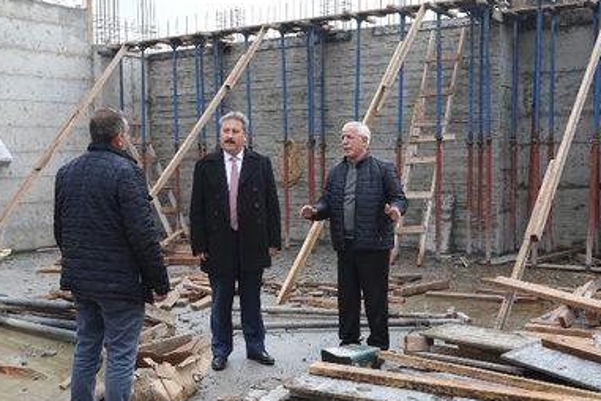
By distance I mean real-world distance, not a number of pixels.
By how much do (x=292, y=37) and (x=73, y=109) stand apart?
3.54 m

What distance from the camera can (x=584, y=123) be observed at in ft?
32.1

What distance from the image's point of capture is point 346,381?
3561 millimetres

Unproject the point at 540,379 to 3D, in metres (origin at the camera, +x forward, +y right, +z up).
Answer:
(3.81, 1.13, -0.85)

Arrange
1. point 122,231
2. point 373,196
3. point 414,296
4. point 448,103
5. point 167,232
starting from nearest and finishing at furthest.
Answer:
point 122,231
point 373,196
point 414,296
point 448,103
point 167,232

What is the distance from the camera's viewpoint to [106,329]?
3571 mm

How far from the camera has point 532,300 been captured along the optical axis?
7426mm

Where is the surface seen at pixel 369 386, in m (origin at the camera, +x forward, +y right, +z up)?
(3.47, 0.30, -0.82)

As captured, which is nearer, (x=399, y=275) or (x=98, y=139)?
(x=98, y=139)

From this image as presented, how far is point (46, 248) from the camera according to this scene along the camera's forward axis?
11.5 m

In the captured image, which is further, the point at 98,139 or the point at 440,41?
the point at 440,41

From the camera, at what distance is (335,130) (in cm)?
1114

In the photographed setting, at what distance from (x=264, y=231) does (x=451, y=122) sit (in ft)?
18.6

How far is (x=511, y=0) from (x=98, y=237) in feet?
25.6

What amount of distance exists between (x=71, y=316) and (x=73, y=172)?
283cm

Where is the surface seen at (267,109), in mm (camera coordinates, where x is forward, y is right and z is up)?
(11622, -494, 1333)

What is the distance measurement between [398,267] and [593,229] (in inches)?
85.8

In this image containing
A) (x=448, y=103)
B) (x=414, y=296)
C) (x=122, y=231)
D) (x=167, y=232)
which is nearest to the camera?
(x=122, y=231)

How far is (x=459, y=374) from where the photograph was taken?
389 centimetres

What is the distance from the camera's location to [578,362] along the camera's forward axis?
3859mm

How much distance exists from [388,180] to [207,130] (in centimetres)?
759

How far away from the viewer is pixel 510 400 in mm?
3183

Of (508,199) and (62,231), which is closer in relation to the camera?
(62,231)
